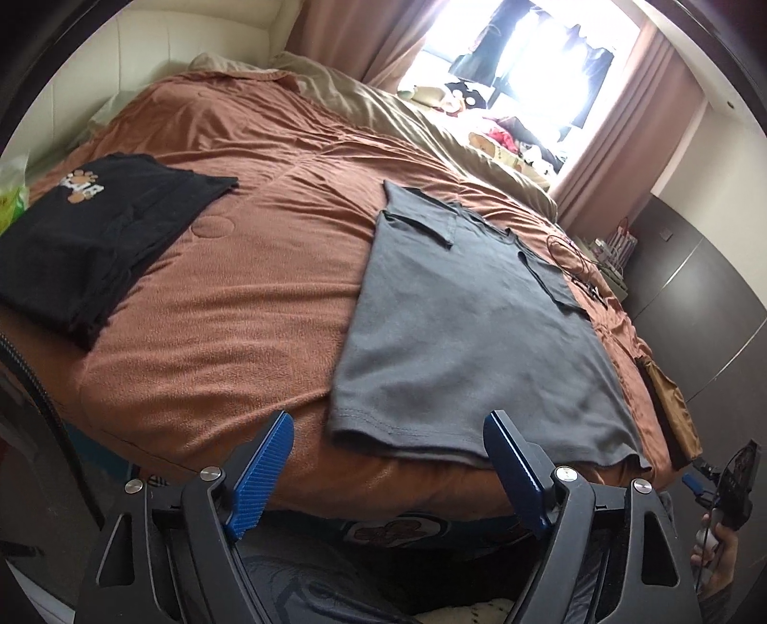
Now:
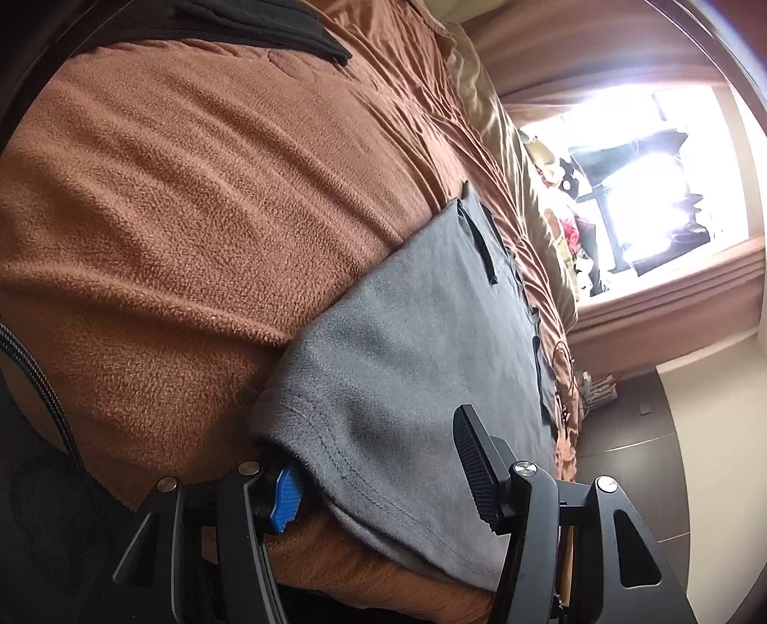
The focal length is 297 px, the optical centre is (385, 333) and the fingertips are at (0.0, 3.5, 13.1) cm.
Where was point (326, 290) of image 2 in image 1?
[334, 352]
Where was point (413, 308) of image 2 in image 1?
[389, 321]
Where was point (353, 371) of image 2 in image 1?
[370, 382]
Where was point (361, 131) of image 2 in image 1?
[286, 233]
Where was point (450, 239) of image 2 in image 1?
[391, 251]
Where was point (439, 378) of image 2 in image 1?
[430, 348]
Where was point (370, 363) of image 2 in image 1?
[376, 372]
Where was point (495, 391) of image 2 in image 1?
[489, 327]
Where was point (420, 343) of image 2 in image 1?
[405, 337]
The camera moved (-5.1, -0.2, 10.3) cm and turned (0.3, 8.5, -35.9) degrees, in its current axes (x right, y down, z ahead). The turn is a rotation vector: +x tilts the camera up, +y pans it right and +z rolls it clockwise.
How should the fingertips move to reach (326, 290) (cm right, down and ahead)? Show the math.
Same point in image 1: (334, 352)
Lens distortion: small
Without the rotation = (334, 352) rotated by (-0.3, -8.5, 35.9) degrees = (288, 306)
Parallax in x = 288 − 326 = -38 px
Pixels from centre = 288 − 385 = -97 px
Depth = (focal length × move right − pixels from centre × move ahead) ÷ parallax = (297 × (-5.1) − (-97) × 10.3) ÷ (-38) = (-1514.7 − (-999.1)) ÷ (-38) = -515.6 ÷ (-38) = 13.6 cm
Right of the camera ≈ -2.8 cm
Down from the camera ≈ -2.0 cm
From the fingertips = (right, down, depth) − fingertips = (-2.8, -2.0, 13.6) − (0.0, 3.5, 13.1) = (-2.8, -5.5, 0.5) cm
Is that point where the fingertips would close? no
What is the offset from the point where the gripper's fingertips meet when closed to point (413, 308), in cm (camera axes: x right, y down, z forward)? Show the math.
Same point in image 1: (389, 321)
Lens distortion: small
Without the rotation = (389, 321) rotated by (-0.3, -8.5, 35.9) degrees = (353, 314)
Parallax in x = 353 − 413 = -60 px
Pixels from centre = 353 − 385 = -32 px
Depth = (focal length × move right − pixels from centre × move ahead) ÷ parallax = (297 × (-5.1) − (-32) × 10.3) ÷ (-60) = (-1514.7 − (-329.6)) ÷ (-60) = -1185.1 ÷ (-60) = 19.8 cm
Right of the camera = (x − centre x) × depth ÷ focal length = (413 − 385) × 19.8 ÷ 297 = 1.9 cm
Down from the camera = (y − centre y) × depth ÷ focal length = (308 − 333) × 19.8 ÷ 297 = -1.7 cm
From the fingertips = (right, down, depth) − fingertips = (1.9, -1.7, 19.8) − (0.0, 3.5, 13.1) = (1.9, -5.2, 6.7) cm
Is that point where the fingertips would close? no
